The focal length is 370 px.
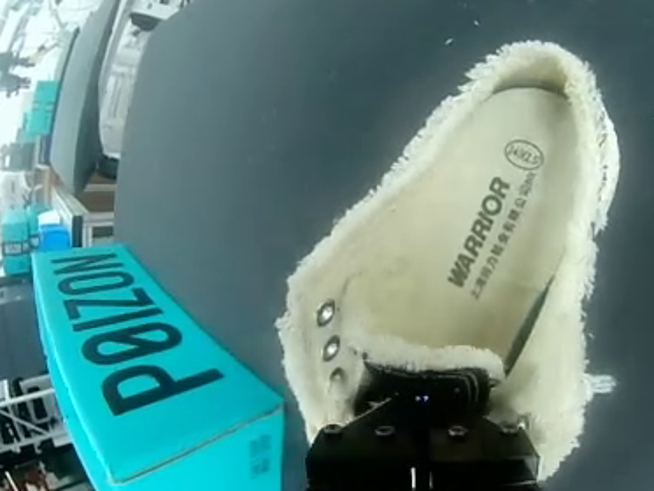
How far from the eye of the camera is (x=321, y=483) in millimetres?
74

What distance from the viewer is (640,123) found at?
0.380ft

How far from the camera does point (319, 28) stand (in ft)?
0.782

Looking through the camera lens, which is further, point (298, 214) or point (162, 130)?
point (162, 130)

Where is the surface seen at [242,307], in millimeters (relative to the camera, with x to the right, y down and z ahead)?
(-72, 50, 303)

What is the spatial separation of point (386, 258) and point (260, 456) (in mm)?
229

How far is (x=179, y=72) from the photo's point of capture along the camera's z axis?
15.11 inches

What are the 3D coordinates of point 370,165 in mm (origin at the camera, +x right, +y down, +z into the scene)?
(25, -47, 213)

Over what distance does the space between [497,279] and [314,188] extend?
0.145 m

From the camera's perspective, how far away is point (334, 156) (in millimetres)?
231

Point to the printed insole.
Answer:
(493, 239)

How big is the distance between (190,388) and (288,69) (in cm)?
24.9

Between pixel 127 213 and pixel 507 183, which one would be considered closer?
pixel 507 183

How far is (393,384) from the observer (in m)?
0.117

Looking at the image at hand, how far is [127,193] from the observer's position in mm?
494

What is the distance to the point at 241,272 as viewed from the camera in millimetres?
300

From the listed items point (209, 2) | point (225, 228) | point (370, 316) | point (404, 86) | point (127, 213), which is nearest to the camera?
point (370, 316)

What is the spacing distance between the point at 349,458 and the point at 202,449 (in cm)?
18.5

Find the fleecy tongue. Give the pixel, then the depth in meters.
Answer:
[402, 358], 0.117 meters
